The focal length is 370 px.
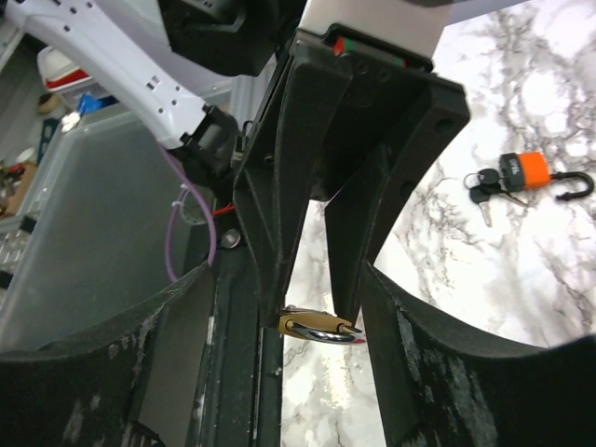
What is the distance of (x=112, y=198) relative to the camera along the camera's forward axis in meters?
0.676

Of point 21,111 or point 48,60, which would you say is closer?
point 48,60

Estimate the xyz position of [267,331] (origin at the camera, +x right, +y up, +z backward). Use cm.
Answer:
(-4.0, -13.0, -44.5)

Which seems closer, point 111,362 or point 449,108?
point 111,362

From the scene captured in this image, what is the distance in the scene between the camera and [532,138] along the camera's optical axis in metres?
0.444

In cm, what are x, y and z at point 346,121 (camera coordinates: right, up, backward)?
(2.1, 4.7, -16.5)

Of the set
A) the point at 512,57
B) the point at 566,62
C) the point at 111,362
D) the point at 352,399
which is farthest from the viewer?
the point at 512,57

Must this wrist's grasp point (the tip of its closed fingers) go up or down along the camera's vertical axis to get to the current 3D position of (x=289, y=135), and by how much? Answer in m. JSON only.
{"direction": "up", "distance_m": 0.055}

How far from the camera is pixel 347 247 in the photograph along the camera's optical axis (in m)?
0.188

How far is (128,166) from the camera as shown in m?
0.706

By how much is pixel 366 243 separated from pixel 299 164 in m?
0.052

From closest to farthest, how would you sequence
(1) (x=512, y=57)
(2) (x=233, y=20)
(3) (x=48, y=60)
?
1. (2) (x=233, y=20)
2. (1) (x=512, y=57)
3. (3) (x=48, y=60)

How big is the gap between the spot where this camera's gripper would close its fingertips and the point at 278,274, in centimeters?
1.7

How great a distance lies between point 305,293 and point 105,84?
32.5 cm

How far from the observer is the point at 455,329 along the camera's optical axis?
0.266ft

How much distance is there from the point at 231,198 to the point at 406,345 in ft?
1.587

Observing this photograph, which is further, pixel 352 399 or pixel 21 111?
pixel 21 111

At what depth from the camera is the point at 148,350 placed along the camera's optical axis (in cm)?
8.2

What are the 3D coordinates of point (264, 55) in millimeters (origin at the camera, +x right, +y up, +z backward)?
(-24, 113, -242)

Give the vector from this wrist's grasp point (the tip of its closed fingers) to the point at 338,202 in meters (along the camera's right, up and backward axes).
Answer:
(0.028, 0.033, -0.060)

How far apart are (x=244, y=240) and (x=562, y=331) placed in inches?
14.90

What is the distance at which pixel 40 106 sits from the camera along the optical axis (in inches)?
95.97

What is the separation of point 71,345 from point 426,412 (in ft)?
0.226

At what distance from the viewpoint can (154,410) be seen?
0.085m

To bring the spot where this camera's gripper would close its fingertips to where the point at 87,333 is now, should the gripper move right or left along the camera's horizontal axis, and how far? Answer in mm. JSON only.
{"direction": "left", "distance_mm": 42}

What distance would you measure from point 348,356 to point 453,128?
0.305 m

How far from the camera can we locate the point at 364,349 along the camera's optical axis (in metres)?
0.393
